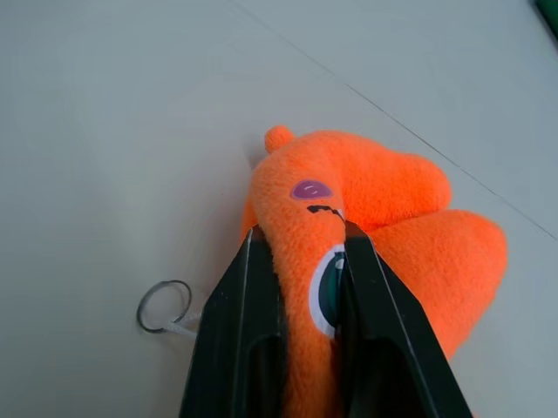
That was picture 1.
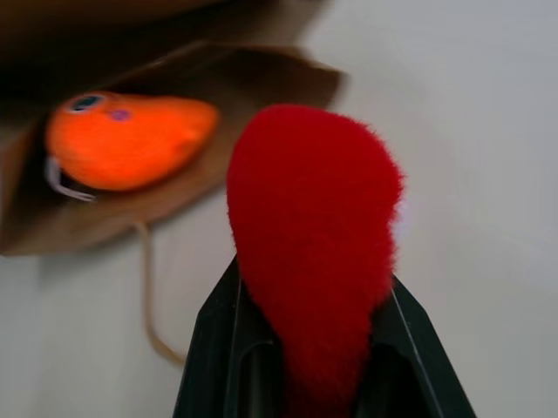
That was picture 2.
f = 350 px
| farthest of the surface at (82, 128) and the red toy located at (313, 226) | The surface at (82, 128) |
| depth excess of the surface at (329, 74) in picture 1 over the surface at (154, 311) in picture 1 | 0.093 m |
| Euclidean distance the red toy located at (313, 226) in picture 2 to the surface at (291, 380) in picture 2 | 0.028 m |
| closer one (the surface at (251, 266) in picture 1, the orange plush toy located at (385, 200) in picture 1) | The surface at (251, 266) in picture 1 |
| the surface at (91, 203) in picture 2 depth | 0.198 m |
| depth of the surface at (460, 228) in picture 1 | 0.101 m |
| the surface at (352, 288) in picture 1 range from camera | 0.063 m |
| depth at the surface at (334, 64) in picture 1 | 0.209 m |
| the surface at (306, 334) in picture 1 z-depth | 0.061 m |
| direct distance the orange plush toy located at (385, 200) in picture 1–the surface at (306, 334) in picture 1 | 0.067 m |
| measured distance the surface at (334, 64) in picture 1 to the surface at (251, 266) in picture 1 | 0.179 m |
